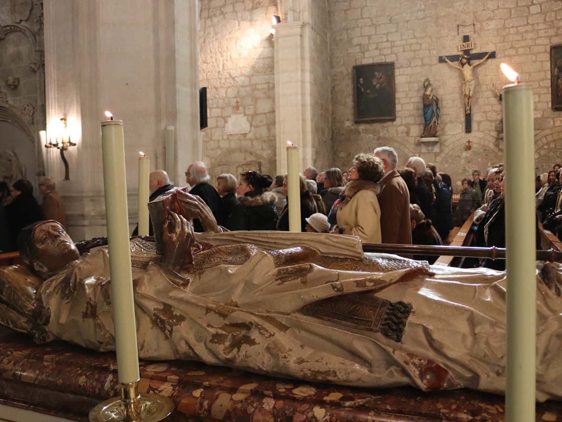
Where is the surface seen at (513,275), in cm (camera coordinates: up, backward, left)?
(-9, -71, -32)

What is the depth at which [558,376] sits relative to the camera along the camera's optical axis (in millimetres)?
1265

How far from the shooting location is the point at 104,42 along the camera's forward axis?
18.8ft

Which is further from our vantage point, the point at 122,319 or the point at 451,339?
the point at 451,339

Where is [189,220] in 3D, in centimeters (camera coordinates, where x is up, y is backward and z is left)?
(-4, -208, 37)

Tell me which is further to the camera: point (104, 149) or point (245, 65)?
point (245, 65)

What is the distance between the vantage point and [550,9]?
40.0 ft

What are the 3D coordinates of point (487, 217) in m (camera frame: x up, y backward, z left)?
(-0.05, -4.09, -1.64)

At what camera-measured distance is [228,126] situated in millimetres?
13440

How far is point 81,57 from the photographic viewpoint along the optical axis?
18.8 ft

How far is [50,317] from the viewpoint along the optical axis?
183 centimetres

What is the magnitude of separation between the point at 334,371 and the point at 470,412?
0.36m

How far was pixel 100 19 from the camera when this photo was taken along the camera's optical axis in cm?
568

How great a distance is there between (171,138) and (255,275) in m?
4.44

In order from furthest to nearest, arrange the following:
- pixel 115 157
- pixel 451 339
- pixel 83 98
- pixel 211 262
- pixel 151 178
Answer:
pixel 83 98 → pixel 151 178 → pixel 211 262 → pixel 451 339 → pixel 115 157

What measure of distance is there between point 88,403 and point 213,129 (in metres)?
12.3

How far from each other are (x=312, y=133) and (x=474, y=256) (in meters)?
10.6

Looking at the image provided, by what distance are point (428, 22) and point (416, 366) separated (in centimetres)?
1315

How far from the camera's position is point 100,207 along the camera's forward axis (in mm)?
5886

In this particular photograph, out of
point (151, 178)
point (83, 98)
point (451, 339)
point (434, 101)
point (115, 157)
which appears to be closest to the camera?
point (115, 157)

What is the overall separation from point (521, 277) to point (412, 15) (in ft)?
45.0

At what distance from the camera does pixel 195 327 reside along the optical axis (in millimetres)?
1641

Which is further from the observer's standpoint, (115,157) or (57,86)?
(57,86)
